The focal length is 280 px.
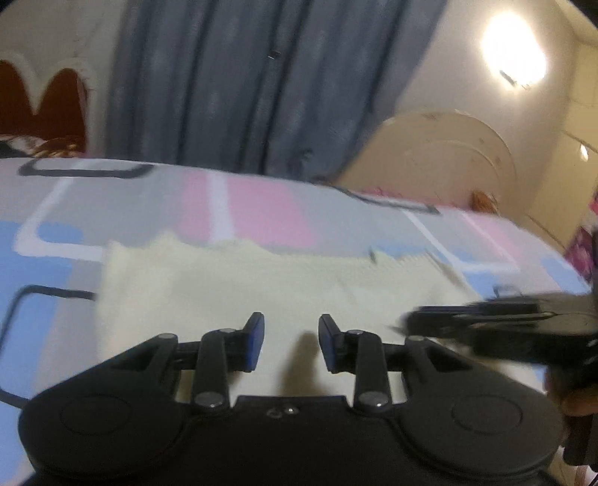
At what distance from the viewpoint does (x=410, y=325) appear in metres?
0.20

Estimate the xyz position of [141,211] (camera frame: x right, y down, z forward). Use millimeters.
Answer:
(-171, -47, 282)

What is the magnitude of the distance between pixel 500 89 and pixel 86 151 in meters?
2.46

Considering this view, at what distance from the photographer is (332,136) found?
3.842ft

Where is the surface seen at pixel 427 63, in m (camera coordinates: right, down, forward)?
(0.721, -1.001, 1.088)

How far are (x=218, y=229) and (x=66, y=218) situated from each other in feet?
0.60

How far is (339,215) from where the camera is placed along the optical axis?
400 mm

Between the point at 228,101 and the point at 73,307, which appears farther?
the point at 228,101

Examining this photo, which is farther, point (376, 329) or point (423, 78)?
point (423, 78)

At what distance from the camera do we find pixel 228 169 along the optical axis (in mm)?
1242

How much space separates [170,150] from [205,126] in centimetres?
18.5

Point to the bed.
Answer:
(262, 209)

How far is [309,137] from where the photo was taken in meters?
1.16

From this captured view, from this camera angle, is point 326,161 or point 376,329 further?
point 326,161

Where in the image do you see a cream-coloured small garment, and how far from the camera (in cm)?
(262, 292), 22.9 cm

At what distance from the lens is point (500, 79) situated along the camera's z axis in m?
1.18

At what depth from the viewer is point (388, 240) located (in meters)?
0.38

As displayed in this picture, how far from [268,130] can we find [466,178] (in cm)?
133.3

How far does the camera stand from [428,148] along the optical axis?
1.38 metres
